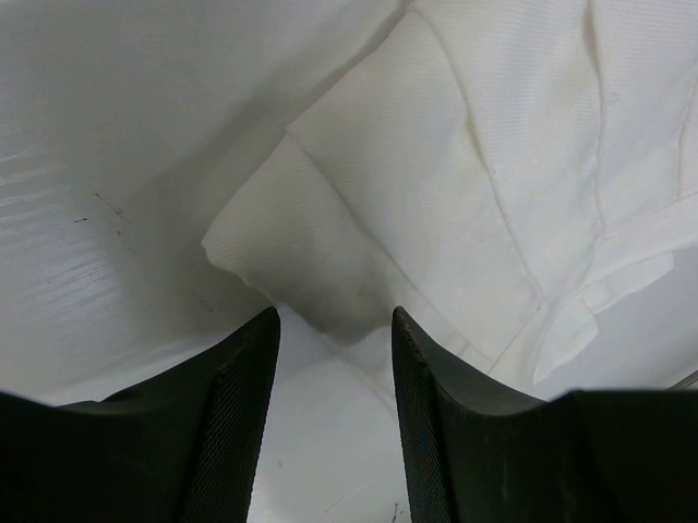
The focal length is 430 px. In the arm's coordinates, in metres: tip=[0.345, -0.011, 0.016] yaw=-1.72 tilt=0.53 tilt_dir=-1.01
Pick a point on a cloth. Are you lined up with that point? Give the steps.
Cloth: pixel (491, 180)
Spot straight below the gripper: (326, 304)
Error right in the picture ~ 0.063 m
Error up in the picture ~ 0.039 m
Picture right, in the arm's axes = (cos(yaw), sin(yaw)) = (cos(-1.72), sin(-1.72)) = (-0.149, -0.989)
Picture up, in the arm's axes = (-sin(yaw), cos(yaw)) = (0.989, -0.149)
Move = error right * picture right + error up * picture up = 0.063 * (-0.149, -0.989) + 0.039 * (0.989, -0.149) = (0.029, -0.068) m
Target = tip + move = (0.345, -0.011) + (0.029, -0.068) = (0.374, -0.079) m
Length of the move = sqrt(0.029**2 + (-0.068)**2) = 0.074 m
Lined up (within 0.02 m)? 0.074 >= 0.02, so no
